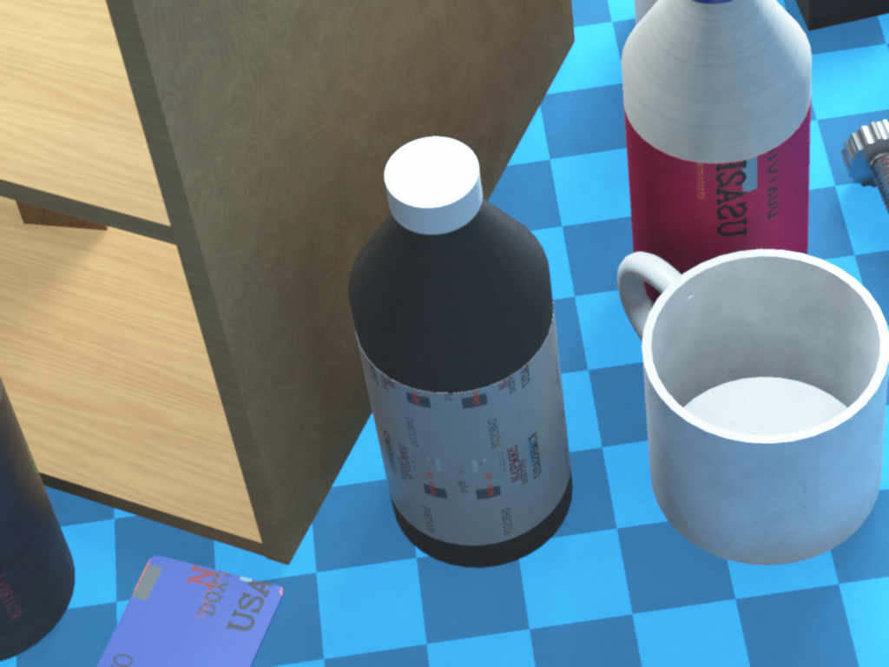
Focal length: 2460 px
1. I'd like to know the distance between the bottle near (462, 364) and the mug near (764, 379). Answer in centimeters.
17.3
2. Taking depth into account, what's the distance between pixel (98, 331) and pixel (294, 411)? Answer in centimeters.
13.4
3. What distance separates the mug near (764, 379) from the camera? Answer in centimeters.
93.1
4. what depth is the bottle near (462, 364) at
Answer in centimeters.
80.1
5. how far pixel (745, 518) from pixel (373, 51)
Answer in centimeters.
20.8
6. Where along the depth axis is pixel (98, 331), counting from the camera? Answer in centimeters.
97.2
